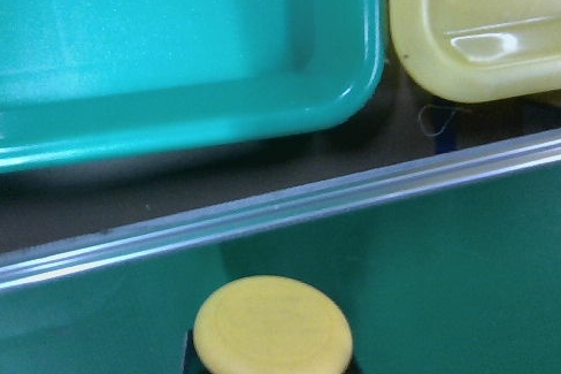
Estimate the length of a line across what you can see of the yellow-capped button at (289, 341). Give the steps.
True span ≈ 3.8 cm
Endpoints: (199, 311), (349, 361)
Span in pixels = √((349 − 199)² + (361 − 311)²) = 158 px
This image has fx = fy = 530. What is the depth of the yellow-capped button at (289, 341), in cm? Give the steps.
Depth = focal length × true span / span in pixels = 530 × 3.8 / 158 = 12.7 cm
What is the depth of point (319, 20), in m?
0.216
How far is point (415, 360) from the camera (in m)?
0.197
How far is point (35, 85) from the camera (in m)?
0.220
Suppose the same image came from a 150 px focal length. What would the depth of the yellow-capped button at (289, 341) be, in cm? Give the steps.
Depth = focal length × true span / span in pixels = 150 × 3.8 / 158 = 3.6 cm
